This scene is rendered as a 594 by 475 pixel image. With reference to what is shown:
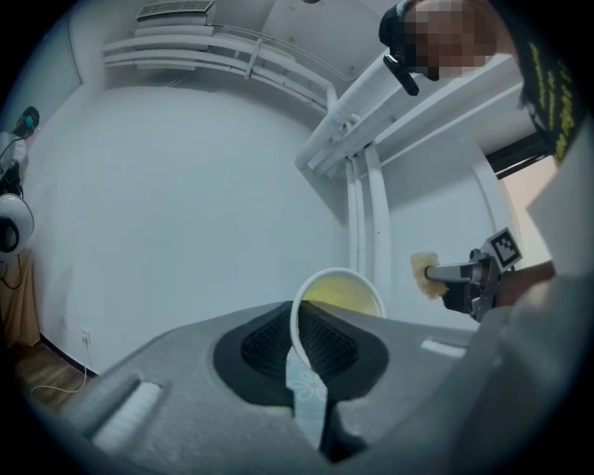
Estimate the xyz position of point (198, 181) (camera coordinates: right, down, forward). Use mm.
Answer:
(-653, -347, 780)

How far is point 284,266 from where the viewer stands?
93.3 cm

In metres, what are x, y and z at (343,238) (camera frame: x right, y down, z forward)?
(0.427, 0.047, 1.243)

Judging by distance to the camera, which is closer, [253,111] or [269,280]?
[269,280]

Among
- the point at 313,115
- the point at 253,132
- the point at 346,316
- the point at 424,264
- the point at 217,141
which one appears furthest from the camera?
the point at 313,115

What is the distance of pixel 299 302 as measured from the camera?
0.319 feet

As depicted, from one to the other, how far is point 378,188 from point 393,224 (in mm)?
285

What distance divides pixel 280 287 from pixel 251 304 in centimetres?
21.6

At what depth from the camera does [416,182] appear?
2.357 ft

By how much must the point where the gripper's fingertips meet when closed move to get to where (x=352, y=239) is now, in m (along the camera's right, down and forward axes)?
(0.340, -0.015, 0.741)

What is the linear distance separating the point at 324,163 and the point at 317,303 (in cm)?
125.8

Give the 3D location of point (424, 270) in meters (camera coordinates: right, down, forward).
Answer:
(0.239, 0.069, 0.204)

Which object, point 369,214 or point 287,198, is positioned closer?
point 369,214

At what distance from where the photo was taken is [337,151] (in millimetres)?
981

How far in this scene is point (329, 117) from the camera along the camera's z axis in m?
0.736

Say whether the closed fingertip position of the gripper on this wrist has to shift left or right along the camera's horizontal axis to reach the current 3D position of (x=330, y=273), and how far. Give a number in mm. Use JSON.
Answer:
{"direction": "right", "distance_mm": 19}

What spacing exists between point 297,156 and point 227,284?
112.4 cm

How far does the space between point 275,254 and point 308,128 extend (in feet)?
4.872

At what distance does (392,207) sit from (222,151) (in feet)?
4.288

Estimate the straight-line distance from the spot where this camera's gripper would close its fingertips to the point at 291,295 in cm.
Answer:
88.2

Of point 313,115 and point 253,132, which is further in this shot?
point 313,115

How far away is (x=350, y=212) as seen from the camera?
91.2 centimetres

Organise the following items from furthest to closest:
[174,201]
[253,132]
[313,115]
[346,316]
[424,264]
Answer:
[313,115], [253,132], [174,201], [424,264], [346,316]

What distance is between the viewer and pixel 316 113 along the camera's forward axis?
1469mm

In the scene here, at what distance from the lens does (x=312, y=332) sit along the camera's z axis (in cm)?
8.7

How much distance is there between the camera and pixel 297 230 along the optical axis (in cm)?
104.0

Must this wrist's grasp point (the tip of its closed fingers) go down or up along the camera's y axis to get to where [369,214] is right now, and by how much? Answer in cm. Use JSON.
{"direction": "up", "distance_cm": 18.3}
